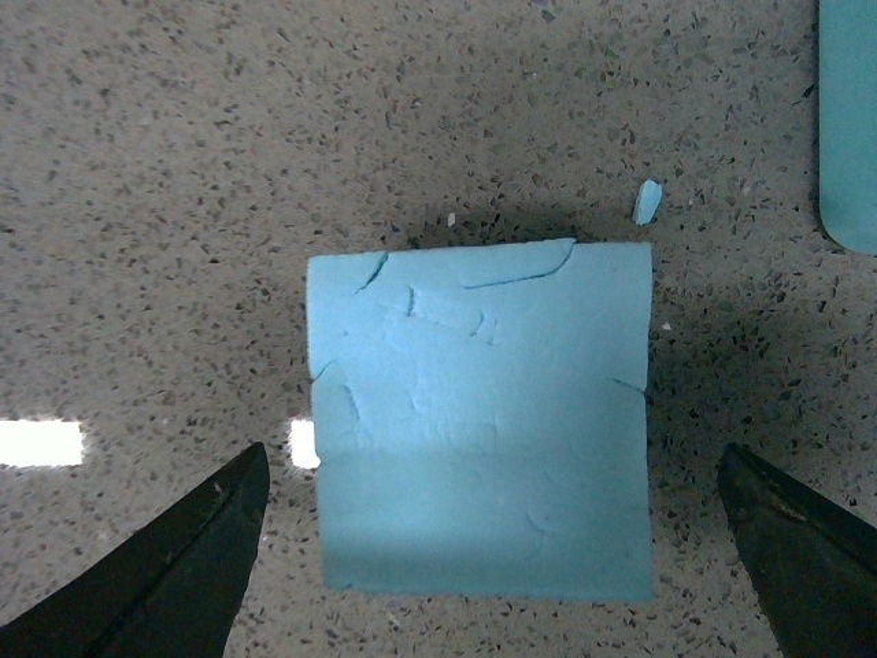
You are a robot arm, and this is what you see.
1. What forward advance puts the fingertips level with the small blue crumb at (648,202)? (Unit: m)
0.056 metres.
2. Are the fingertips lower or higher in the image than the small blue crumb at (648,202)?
The fingertips are lower in the image.
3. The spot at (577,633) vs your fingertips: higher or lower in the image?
The spot at (577,633) is lower in the image.
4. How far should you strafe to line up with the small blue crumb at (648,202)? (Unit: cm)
That's 4.3 centimetres right.
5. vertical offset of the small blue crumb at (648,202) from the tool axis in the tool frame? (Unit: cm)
The gripper should go 3.2 centimetres up.
